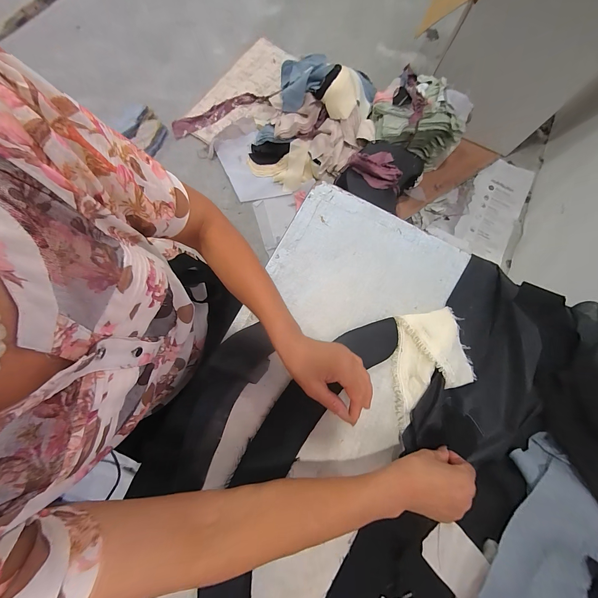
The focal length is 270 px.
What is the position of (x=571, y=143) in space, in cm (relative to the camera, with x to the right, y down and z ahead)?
(95.7, -54.5, 94.6)

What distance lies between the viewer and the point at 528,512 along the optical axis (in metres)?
0.33

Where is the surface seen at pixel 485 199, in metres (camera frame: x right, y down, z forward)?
(0.690, -0.367, 0.995)

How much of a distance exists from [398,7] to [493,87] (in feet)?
1.72

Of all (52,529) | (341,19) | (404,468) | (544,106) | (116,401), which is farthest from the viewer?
(341,19)

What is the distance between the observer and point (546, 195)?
956 mm

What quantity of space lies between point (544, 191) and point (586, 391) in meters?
0.93

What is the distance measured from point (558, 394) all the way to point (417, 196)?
0.78m

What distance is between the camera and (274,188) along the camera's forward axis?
0.93 meters

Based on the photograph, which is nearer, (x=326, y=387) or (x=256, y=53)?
(x=326, y=387)

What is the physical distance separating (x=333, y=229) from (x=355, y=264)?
7.1cm

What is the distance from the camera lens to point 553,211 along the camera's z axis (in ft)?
3.03

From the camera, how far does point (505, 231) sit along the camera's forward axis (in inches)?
38.84

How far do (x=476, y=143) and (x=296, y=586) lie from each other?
136.9 centimetres

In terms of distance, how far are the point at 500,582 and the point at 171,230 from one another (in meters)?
0.53

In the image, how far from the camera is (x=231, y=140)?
943mm

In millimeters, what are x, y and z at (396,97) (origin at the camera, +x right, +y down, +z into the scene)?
(284, -589, 788)

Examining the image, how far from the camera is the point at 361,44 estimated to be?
1091 millimetres

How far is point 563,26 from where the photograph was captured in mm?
705

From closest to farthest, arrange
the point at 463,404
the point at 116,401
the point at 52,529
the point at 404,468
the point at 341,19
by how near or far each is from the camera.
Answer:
1. the point at 52,529
2. the point at 116,401
3. the point at 404,468
4. the point at 463,404
5. the point at 341,19

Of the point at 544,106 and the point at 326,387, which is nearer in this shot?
the point at 326,387

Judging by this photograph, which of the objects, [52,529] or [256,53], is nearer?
[52,529]

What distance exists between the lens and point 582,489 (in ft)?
1.10
